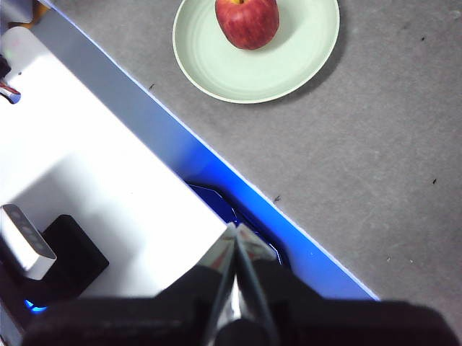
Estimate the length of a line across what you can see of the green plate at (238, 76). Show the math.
True size ≈ 19.0 cm
Edge pixels: (175, 51), (331, 51)
Size in the image = 331 - 175 = 156 px
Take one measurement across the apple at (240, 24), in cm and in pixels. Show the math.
True size ≈ 6.8 cm
Edge pixels: (219, 24), (279, 24)
Size in the image = 279 - 219 = 60 px
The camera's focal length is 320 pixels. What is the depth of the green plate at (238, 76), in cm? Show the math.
Depth = focal length × true size / size in the image = 320 × 19.0 / 156 = 39.0 cm
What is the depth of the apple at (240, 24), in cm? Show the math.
Depth = focal length × true size / size in the image = 320 × 6.8 / 60 = 36.3 cm
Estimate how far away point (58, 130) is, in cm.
43.3
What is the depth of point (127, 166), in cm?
40.4
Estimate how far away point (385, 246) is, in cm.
33.6
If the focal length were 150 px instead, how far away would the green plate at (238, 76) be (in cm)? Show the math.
Depth = focal length × true size / size in the image = 150 × 19.0 / 156 = 18.3 cm
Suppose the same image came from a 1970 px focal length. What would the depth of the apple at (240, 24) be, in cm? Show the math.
Depth = focal length × true size / size in the image = 1970 × 6.8 / 60 = 223.3 cm
